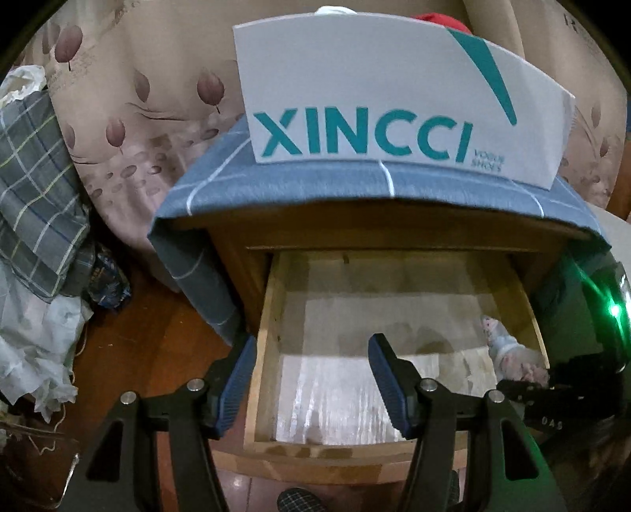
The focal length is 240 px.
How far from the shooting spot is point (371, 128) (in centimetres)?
14.4

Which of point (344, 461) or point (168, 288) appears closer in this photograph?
point (344, 461)

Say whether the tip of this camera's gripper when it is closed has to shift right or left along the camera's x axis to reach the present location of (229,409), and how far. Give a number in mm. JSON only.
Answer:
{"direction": "left", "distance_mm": 29}

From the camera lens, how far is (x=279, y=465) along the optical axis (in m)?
0.123

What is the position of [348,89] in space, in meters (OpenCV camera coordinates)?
(0.024, -0.118, 0.124)

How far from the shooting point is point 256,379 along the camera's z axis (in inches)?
8.60

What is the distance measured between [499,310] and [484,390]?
0.135 metres

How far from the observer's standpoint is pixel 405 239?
0.692 feet

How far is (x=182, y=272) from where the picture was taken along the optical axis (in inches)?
8.52

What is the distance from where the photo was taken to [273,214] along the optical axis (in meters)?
0.162

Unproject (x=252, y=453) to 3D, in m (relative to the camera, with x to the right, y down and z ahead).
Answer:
(-0.053, 0.166, 0.170)

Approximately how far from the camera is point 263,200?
0.134 m

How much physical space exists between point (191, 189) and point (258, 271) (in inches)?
5.72

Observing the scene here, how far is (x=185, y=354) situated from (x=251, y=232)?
0.522 metres

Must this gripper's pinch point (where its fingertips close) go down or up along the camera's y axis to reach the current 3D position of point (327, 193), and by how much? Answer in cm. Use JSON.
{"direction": "up", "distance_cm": 7.7}

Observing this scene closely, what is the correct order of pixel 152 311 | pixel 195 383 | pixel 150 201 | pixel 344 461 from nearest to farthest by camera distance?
pixel 195 383, pixel 344 461, pixel 150 201, pixel 152 311

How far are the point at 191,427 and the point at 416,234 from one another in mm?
215

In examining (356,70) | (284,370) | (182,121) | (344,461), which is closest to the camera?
(356,70)

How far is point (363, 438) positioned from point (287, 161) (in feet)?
0.955

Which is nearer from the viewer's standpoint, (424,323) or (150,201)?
(424,323)

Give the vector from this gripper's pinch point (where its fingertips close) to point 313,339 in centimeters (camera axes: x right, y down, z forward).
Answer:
(0.2, 5.6, 18.1)

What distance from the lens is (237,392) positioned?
82 millimetres

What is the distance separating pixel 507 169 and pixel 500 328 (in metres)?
0.157

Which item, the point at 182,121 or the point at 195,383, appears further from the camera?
the point at 182,121

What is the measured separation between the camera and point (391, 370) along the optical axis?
8.3 centimetres

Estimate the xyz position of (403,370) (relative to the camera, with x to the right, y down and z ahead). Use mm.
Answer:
(35, 38, 82)

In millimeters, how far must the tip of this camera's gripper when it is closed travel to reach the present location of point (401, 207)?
104
